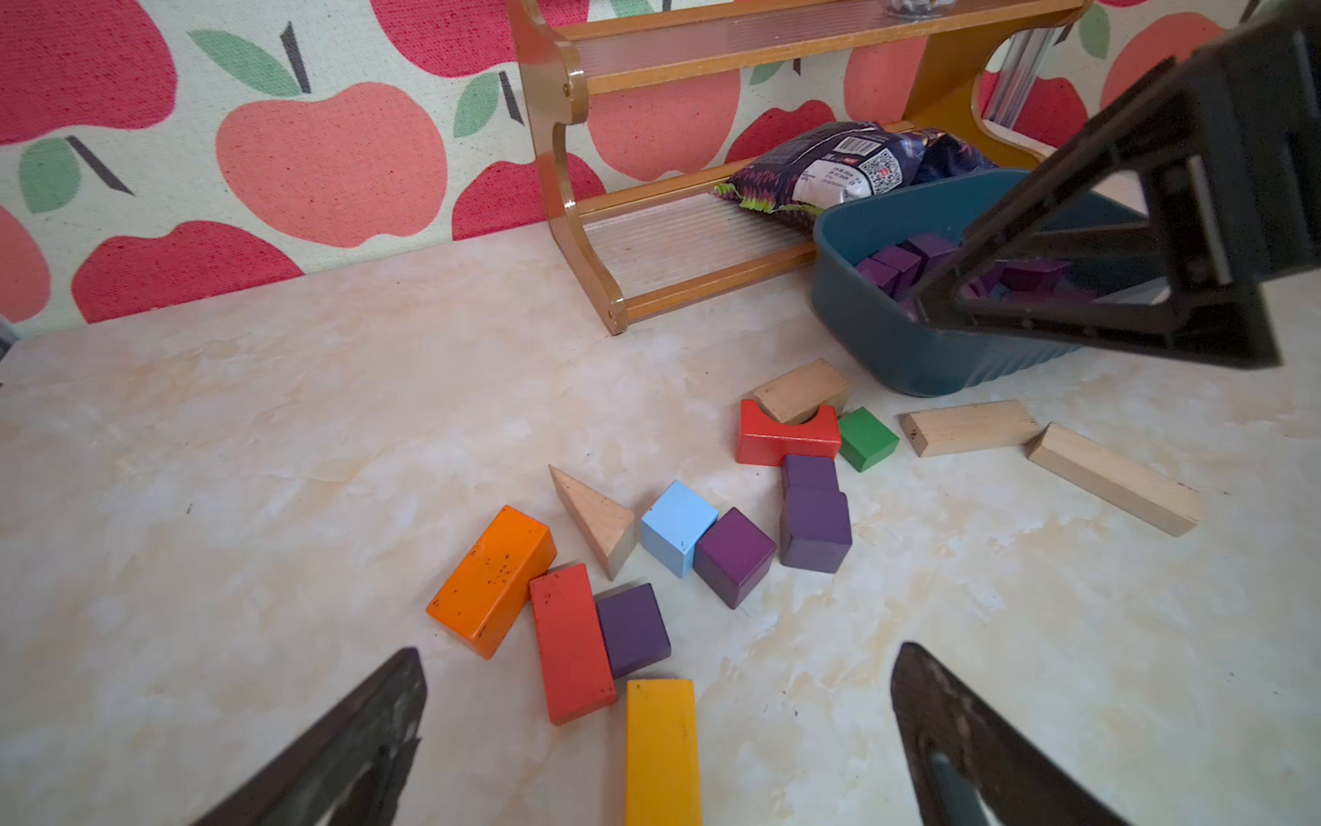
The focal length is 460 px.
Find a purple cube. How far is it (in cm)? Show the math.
Pixel: (736, 552)
Edges: (708, 584), (759, 528)
Apparent size = sqrt((759 - 708)^2 + (584 - 528)^2) = 76 px
True size: about 3.7 cm
Depth = focal length * true size / apparent size = 460 * 3.7 / 76 = 22.4 cm
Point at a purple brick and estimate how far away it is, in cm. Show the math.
Pixel: (814, 526)
Edges: (781, 527), (851, 533)
Apparent size = sqrt((851 - 781)^2 + (533 - 527)^2) = 70 px
True size: about 3.4 cm
Depth = focal length * true size / apparent size = 460 * 3.4 / 70 = 22.3 cm
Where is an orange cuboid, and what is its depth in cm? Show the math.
Pixel: (479, 600)
Edges: (465, 556), (527, 601)
Apparent size = sqrt((527 - 465)^2 + (601 - 556)^2) = 77 px
True size: about 3.8 cm
Depth = focal length * true size / apparent size = 460 * 3.8 / 77 = 22.7 cm
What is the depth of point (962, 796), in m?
0.078
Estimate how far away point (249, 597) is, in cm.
24.9
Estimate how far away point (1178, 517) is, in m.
0.249
